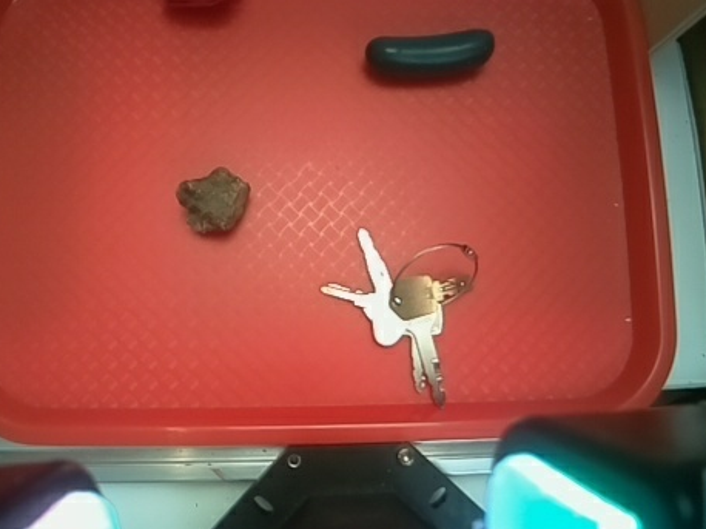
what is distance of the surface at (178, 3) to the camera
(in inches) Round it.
12 in
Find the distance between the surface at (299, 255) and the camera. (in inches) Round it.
12 in
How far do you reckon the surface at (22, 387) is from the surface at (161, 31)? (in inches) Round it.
9 in
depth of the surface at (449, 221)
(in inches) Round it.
12 in
